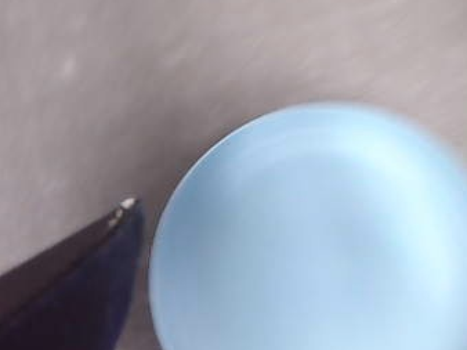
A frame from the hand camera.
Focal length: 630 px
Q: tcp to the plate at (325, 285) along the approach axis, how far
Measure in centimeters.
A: 19.2 cm
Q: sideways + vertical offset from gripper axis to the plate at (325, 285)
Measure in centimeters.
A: right 0.4 cm, down 16.4 cm
